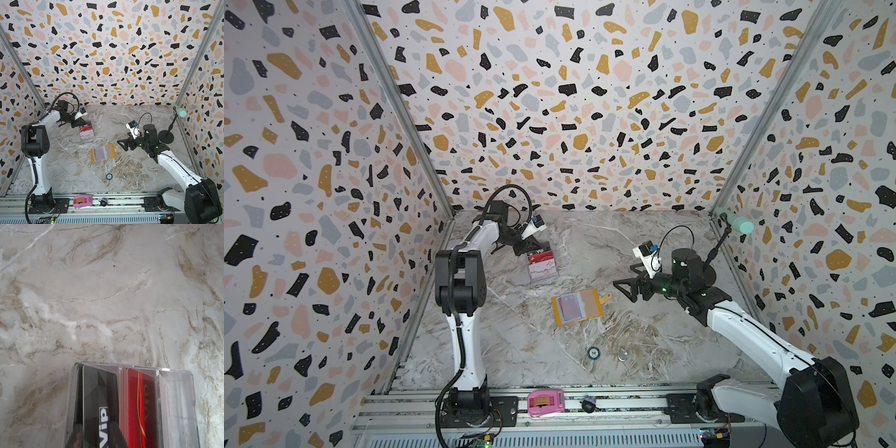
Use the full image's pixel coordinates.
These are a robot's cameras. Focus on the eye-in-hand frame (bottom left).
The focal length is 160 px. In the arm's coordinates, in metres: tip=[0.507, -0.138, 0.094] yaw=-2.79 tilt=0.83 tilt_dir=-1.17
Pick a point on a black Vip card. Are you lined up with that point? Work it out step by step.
Black Vip card: at (102, 391)
Going straight down, the gripper lands at: (96, 432)
Error right in the picture ≈ 0.005 m
Error up in the picture ≈ 0.026 m
Picture right, in the arm's axes = (cos(yaw), sin(yaw)) = (cos(-2.79), sin(-2.79)) = (-0.939, -0.344)
Picture up, in the arm's axes = (-sin(yaw), cos(yaw)) = (0.344, -0.939)
Move = error right × picture right + error up × picture up = 0.005 × (-0.939, -0.344) + 0.026 × (0.344, -0.939) = (0.004, -0.026) m
New position = tip + move = (0.507, -0.138) + (0.004, -0.026) = (0.511, -0.164) m
Length of the move = √(0.004² + (-0.026)²) = 0.026 m
Lined up (within 0.02 m)? 0.026 ≥ 0.02, so no
